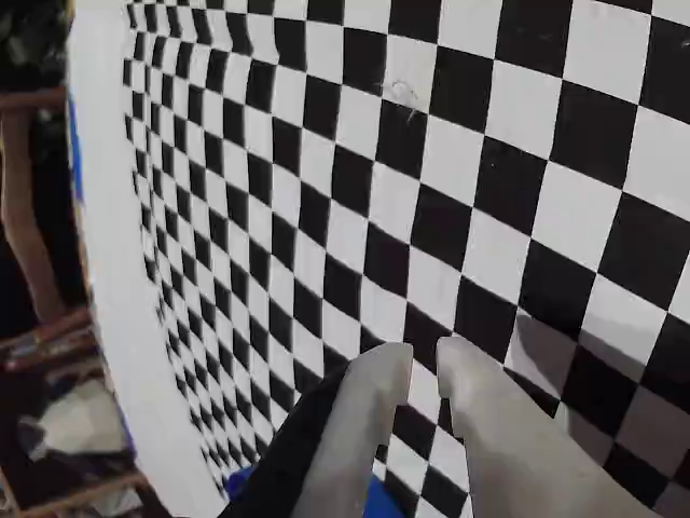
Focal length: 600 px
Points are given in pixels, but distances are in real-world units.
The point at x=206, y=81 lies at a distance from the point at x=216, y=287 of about 110mm.
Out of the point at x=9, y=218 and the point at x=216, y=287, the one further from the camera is the point at x=9, y=218.
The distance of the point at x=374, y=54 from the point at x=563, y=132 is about 67mm.
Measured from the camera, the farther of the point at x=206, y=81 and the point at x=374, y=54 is the point at x=206, y=81.
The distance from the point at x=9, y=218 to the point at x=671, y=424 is 828mm.
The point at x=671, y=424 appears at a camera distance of 123mm.
